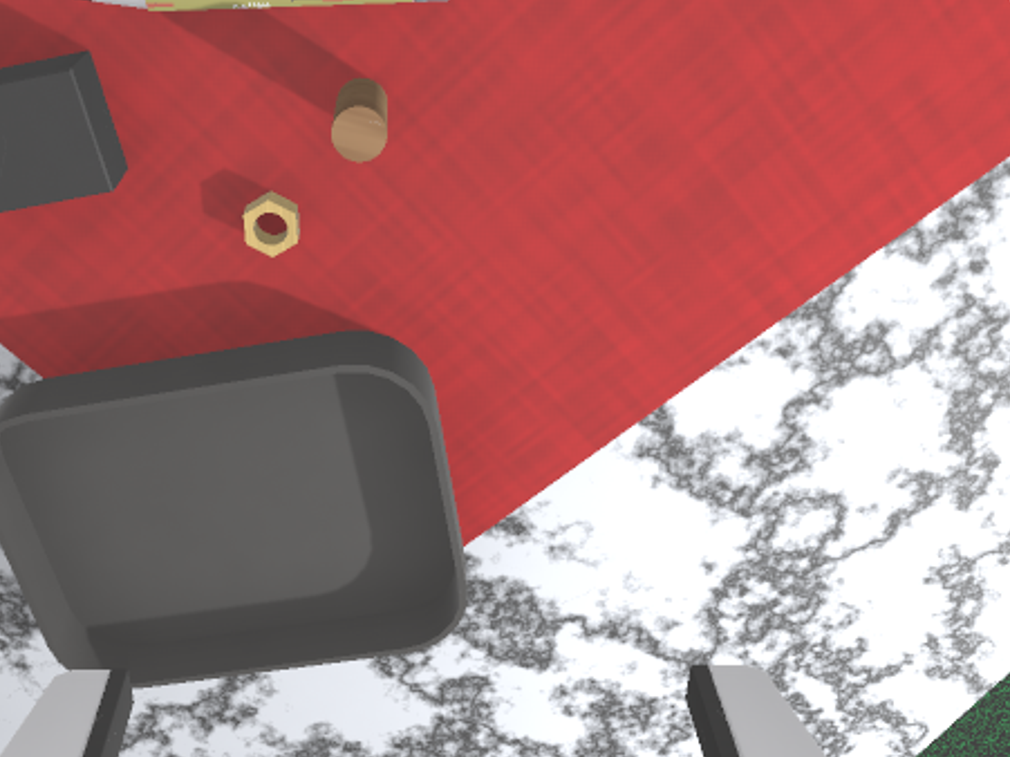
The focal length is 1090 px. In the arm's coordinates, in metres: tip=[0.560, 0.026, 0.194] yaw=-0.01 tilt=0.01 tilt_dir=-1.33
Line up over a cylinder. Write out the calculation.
Cylinder: pixel (359, 119)
Spot straight below the gripper: (400, 78)
Offset right in the image ≈ -0.013 m
Offset up in the image ≈ -0.004 m
Image right, in the arm's axes = (cos(yaw), sin(yaw)) = (cos(-0.01), sin(-0.01)) = (1.000, -0.010)
Image up, in the arm's axes = (-sin(yaw), cos(yaw)) = (0.010, 1.000)
Move = offset right × image right + offset up × image up = -0.013 × (1.000, -0.010) + (-0.004) × (0.010, 1.000) = (-0.013, -0.004) m
Goal = tip + move = (0.560, 0.026) + (-0.013, -0.004) = (0.547, 0.022) m
Length of the move = √((-0.013)² + (-0.004)²) = 0.014 m
Lined up before moving (within 0.02 m)? 0.014 < 0.02, so yes
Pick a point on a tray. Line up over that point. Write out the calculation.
Tray: pixel (229, 509)
Spot straight below the gripper: (400, 78)
Offset right in the image ≈ -0.077 m
Offset up in the image ≈ -0.183 m
Image right, in the arm's axes = (cos(yaw), sin(yaw)) = (cos(-0.01), sin(-0.01)) = (1.000, -0.010)
Image up, in the arm's axes = (-sin(yaw), cos(yaw)) = (0.010, 1.000)
Move = offset right × image right + offset up × image up = -0.077 × (1.000, -0.010) + (-0.183) × (0.010, 1.000) = (-0.079, -0.182) m
Goal = tip + move = (0.560, 0.026) + (-0.079, -0.182) = (0.481, -0.156) m
Length of the move = √((-0.079)² + (-0.182)²) = 0.198 m
Lined up before moving (within 0.02 m)? 0.198 ≥ 0.02, so no
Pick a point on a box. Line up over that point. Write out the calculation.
Box: pixel (16, 137)
Spot straight below the gripper: (400, 78)
Offset right in the image ≈ -0.129 m
Offset up in the image ≈ -0.011 m
Image right, in the arm's axes = (cos(yaw), sin(yaw)) = (cos(-0.01), sin(-0.01)) = (1.000, -0.010)
Image up, in the arm's axes = (-sin(yaw), cos(yaw)) = (0.010, 1.000)
Move = offset right × image right + offset up × image up = -0.129 × (1.000, -0.010) + (-0.011) × (0.010, 1.000) = (-0.129, -0.010) m
Goal = tip + move = (0.560, 0.026) + (-0.129, -0.010) = (0.431, 0.016) m
Length of the move = √((-0.129)² + (-0.010)²) = 0.129 m
Lined up before moving (within 0.02 m)? 0.129 ≥ 0.02, so no
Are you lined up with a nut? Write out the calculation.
Nut: pixel (263, 238)
Spot straight below the gripper: (400, 78)
Offset right in the image ≈ -0.051 m
Offset up in the image ≈ -0.057 m
Image right, in the arm's axes = (cos(yaw), sin(yaw)) = (cos(-0.01), sin(-0.01)) = (1.000, -0.010)
Image up, in the arm's axes = (-sin(yaw), cos(yaw)) = (0.010, 1.000)
Move = offset right × image right + offset up × image up = -0.051 × (1.000, -0.010) + (-0.057) × (0.010, 1.000) = (-0.052, -0.056) m
Goal = tip + move = (0.560, 0.026) + (-0.052, -0.056) = (0.508, -0.030) m
Length of the move = √((-0.052)² + (-0.056)²) = 0.076 m
Lined up (within 0.02 m)? 0.076 ≥ 0.02, so no
